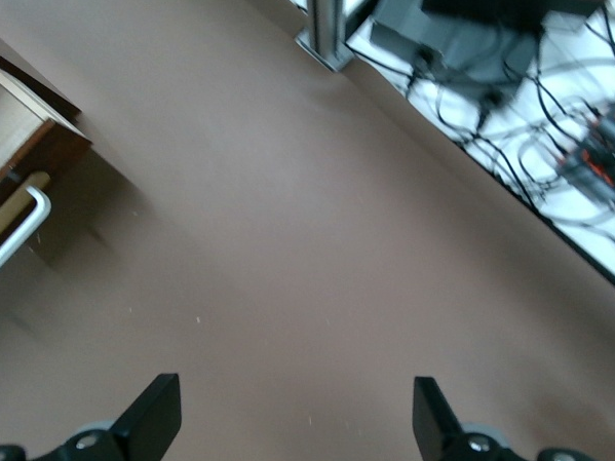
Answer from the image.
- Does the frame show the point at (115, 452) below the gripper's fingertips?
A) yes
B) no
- A) yes
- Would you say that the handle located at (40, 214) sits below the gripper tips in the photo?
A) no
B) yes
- A) no
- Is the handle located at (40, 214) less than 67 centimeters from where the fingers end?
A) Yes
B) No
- A) Yes
